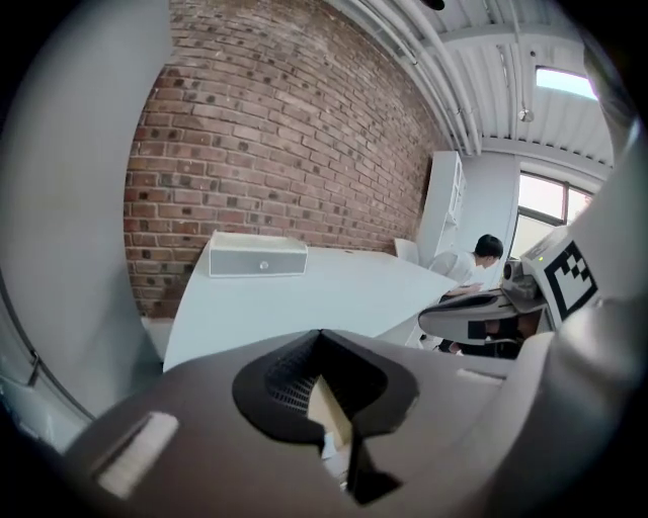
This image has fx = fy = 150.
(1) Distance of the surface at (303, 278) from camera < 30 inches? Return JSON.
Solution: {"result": true}
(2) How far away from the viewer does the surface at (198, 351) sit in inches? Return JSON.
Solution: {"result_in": 5.3}
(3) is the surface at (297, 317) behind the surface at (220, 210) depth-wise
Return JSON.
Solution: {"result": false}
